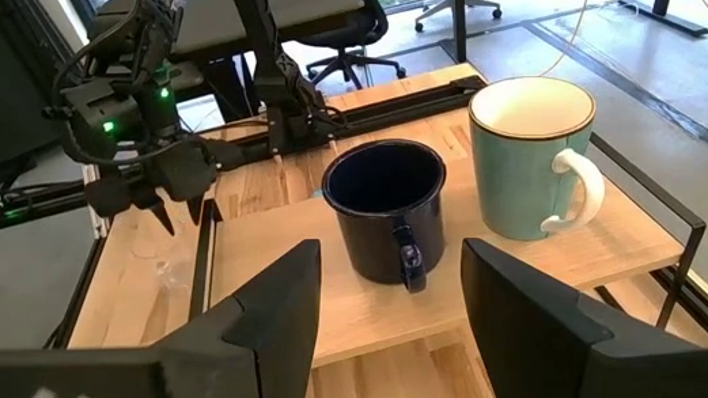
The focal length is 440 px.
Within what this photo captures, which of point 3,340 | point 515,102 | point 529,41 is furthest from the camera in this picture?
point 529,41

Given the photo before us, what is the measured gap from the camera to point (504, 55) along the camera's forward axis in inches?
121.75

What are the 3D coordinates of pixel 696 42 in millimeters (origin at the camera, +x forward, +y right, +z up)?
(2758, 2200, 1004)

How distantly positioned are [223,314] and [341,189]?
1.061ft

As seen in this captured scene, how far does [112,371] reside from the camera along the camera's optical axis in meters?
0.04

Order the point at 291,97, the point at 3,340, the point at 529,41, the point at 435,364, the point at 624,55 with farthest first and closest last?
the point at 529,41 → the point at 624,55 → the point at 3,340 → the point at 291,97 → the point at 435,364

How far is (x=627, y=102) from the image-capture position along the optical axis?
2.39 m

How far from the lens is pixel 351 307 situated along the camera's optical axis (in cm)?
37.9

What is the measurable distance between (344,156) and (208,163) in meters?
0.20

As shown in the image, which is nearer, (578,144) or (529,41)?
(578,144)

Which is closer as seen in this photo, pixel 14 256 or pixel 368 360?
pixel 368 360

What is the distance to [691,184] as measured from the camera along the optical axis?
185.9 cm

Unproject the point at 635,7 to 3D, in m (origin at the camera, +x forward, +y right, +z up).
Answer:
(3.284, 2.158, 1.470)

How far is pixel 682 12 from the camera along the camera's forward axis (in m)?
3.10

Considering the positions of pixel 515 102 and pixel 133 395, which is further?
pixel 515 102

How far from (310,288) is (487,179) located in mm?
314

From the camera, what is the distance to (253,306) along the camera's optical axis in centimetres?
7.0

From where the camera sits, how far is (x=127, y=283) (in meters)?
0.66

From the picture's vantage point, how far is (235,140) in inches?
35.69

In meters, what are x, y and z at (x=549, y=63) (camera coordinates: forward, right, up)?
(2.877, 1.302, 0.904)

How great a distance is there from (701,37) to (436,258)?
135.95 inches

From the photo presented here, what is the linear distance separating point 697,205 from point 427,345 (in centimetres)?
181.8

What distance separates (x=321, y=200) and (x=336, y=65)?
2.71m
